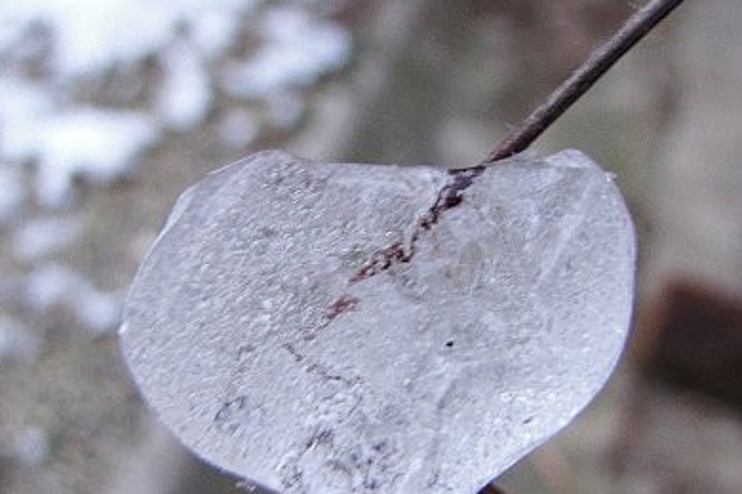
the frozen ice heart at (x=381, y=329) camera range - 14.4 cm
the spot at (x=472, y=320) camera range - 14.2 cm
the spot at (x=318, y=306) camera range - 14.4 cm
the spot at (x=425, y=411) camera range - 14.1 cm
